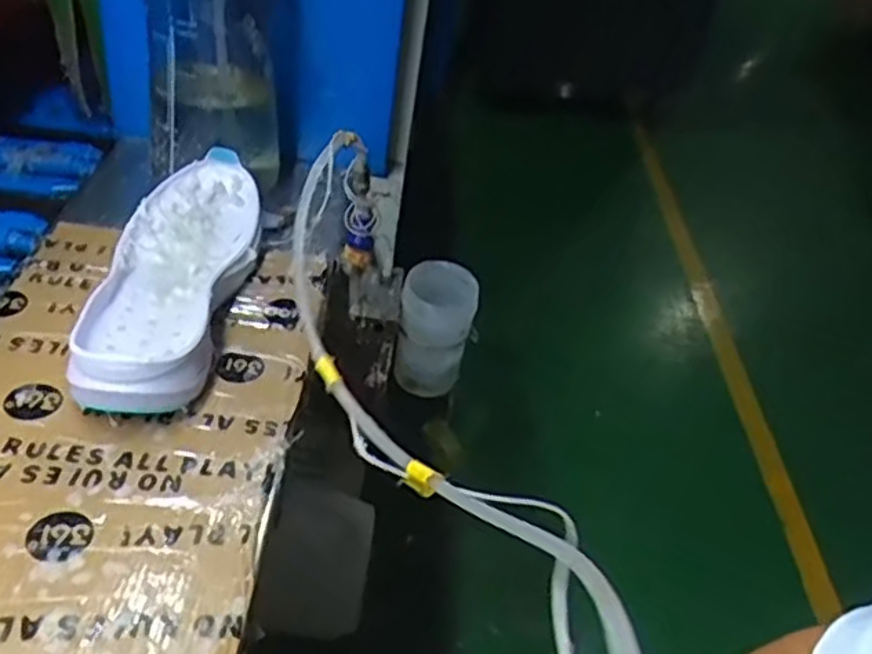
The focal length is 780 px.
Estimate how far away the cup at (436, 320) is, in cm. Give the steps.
Opposite edges: (444, 260), (429, 398)
Physical size ≈ 14.2 cm
Size in the image = sqrt((444 - 429)^2 + (398 - 260)^2) = 139 px
Depth = focal length * physical size / size in the image = 780 * 14.2 / 139 = 79.7 cm
